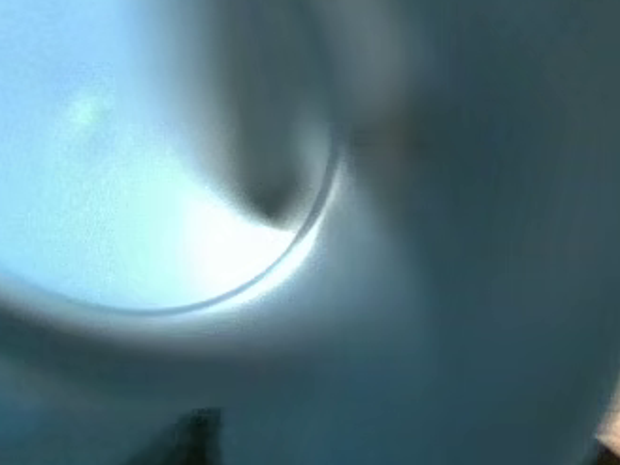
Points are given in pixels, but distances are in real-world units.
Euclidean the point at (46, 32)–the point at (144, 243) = 5 cm.
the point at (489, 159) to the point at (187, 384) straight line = 8 cm.
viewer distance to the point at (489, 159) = 11 cm.
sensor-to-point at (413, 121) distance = 12 cm.
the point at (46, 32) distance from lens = 12 cm.
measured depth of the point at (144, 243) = 14 cm.
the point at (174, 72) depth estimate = 12 cm.
